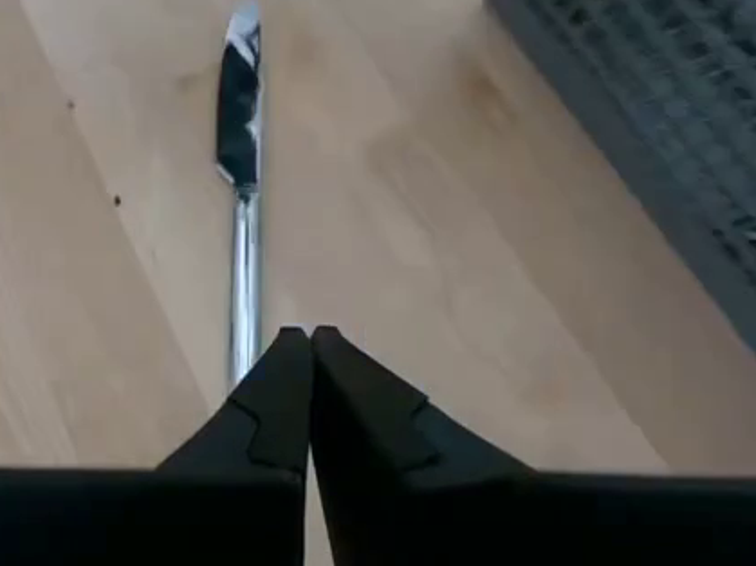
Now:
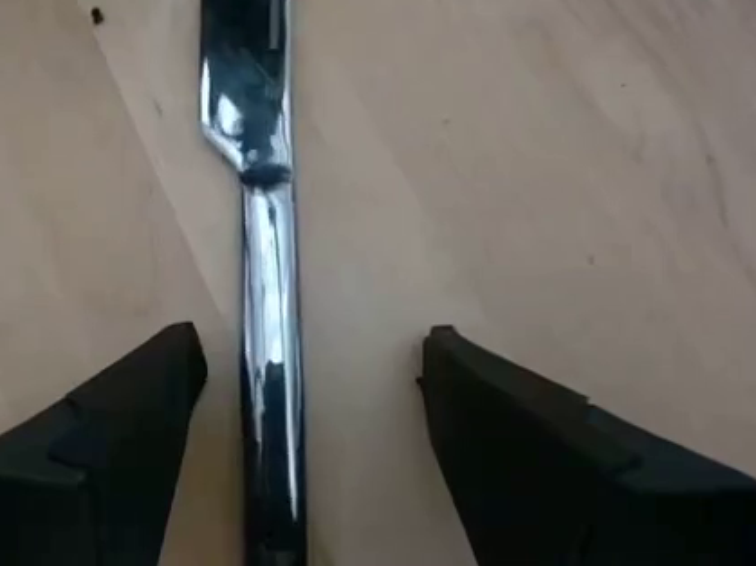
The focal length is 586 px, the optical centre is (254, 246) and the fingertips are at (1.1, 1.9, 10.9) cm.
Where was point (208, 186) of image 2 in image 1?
[191, 301]
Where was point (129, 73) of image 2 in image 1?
[136, 231]
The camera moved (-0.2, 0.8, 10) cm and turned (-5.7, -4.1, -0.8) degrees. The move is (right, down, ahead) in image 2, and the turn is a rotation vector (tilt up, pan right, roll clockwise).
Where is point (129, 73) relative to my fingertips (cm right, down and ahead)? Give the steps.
Match in image 1: (136, 231)
Lens distortion: small
Without the rotation = (136, 231) rotated by (5.7, 4.1, 0.8) degrees = (179, 171)
Disparity in y = 171 - 73 = 98 px
Pixels from centre = 171 - 246 = -75 px
Depth = (focal length × move down - pixels from centre × move ahead) / disparity = (586 × 0.8 - (-75) × 10) / 98 = (468.8 - (-750)) / 98 = 1218.8 / 98 = 12.4 cm
Right of the camera = (x - centre x) × depth / focal length = (129 - 254) × 12.4 / 586 = -2.6 cm
Down from the camera = (y - centre y) × depth / focal length = (73 - 246) × 12.4 / 586 = -3.7 cm
From the fingertips = (right, down, depth) - fingertips = (-2.6, -3.7, 12.4) - (1.1, 1.9, 10.9) = (-3.7, -5.6, 1.5) cm
Between the fingers? no
